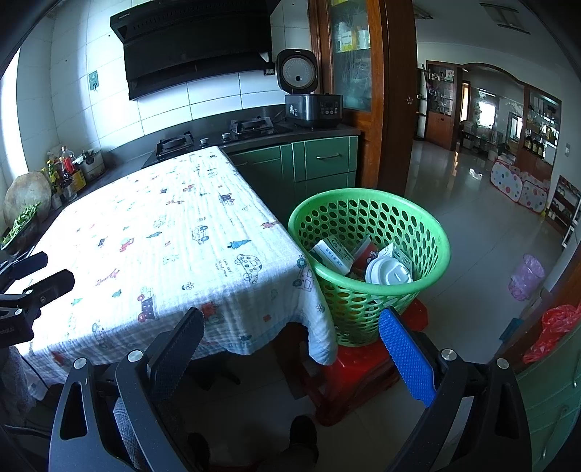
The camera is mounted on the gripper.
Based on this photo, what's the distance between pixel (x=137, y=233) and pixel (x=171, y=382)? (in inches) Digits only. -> 14.8
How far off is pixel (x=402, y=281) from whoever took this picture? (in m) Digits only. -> 0.326
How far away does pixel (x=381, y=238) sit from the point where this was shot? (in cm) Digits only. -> 46.8
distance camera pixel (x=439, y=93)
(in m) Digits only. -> 3.282
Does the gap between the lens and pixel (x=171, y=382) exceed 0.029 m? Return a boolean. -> True
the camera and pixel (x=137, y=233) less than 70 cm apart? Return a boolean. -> True
